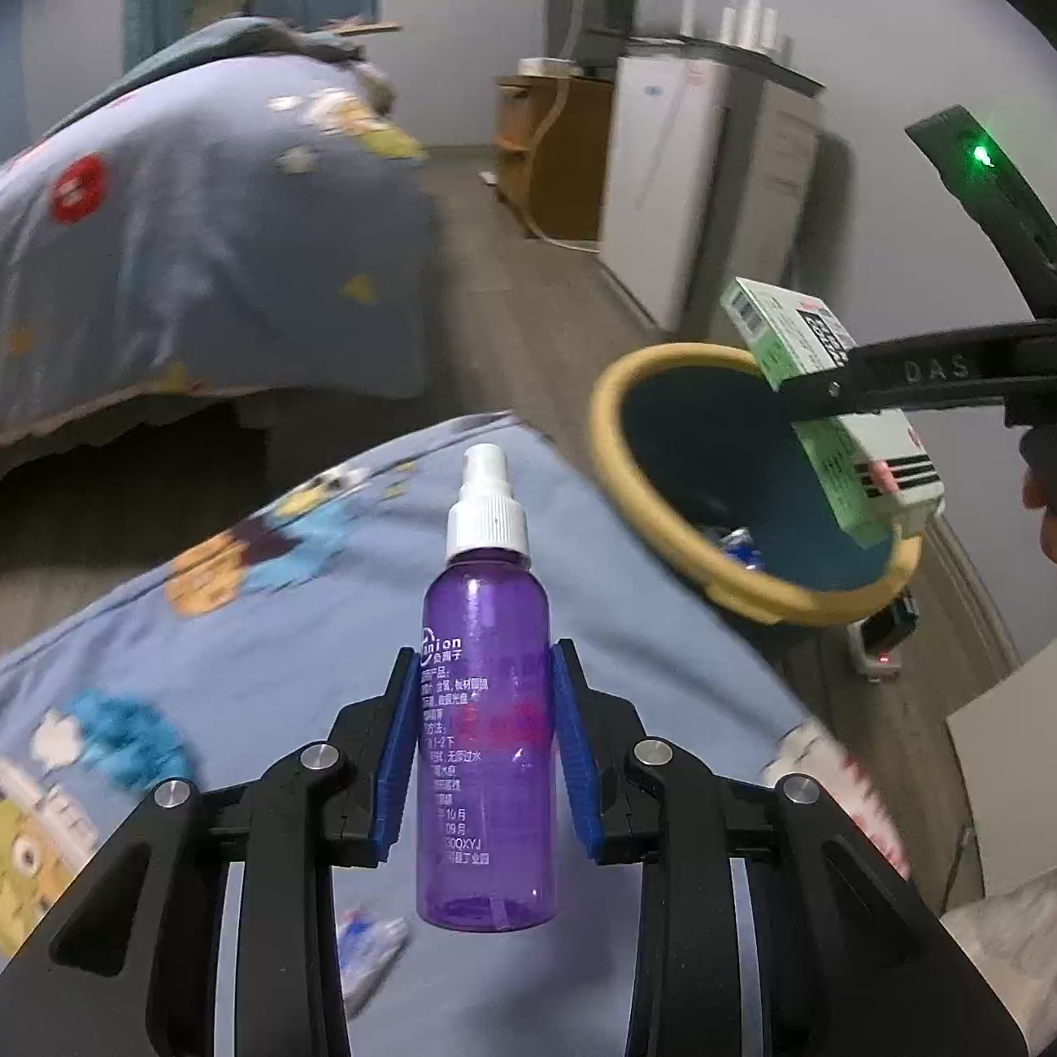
- What's the camera depth reading for the bin? In centimetres, please.
= 42.9
- I need the width of the purple bottle. In centimetres, please.
= 2.8
- Find the distance between the cartoon-print quilt at (228, 229) and the camera. In centimetres, please.
= 33.8
- Quick one: depth of the purple bottle? In centimetres, please.
= 9.1
